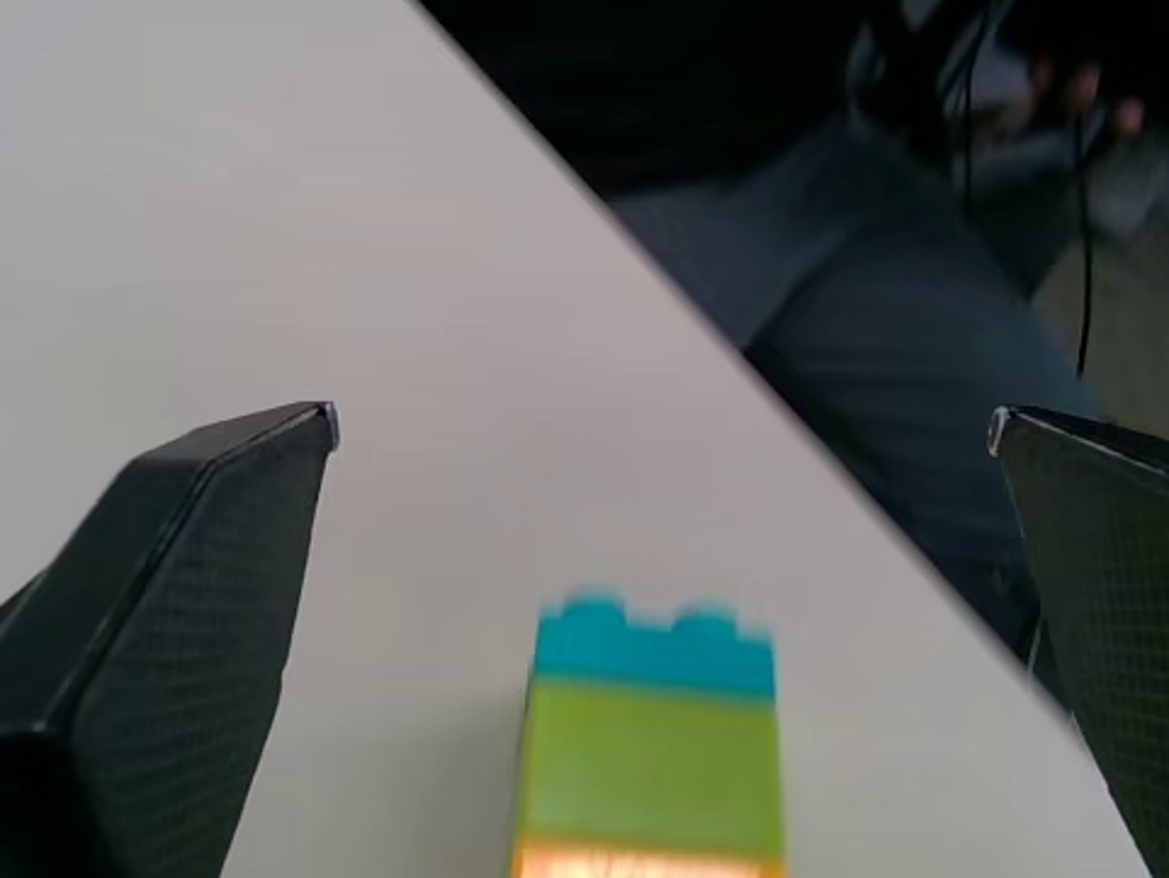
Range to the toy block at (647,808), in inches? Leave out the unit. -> 4.4
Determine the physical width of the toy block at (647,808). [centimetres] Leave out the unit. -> 1.7
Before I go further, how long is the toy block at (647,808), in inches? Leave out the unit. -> 1.2
